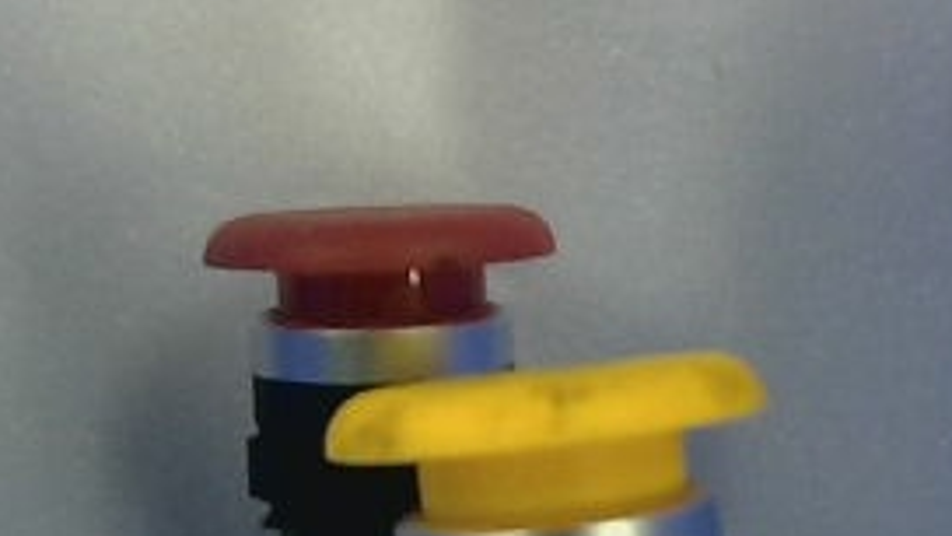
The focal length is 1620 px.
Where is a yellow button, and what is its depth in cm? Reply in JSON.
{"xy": [523, 450], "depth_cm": 14.2}
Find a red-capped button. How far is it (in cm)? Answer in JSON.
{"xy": [358, 268], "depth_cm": 17.2}
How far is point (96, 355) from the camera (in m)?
0.209
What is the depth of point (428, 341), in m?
0.175
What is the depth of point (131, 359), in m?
0.210
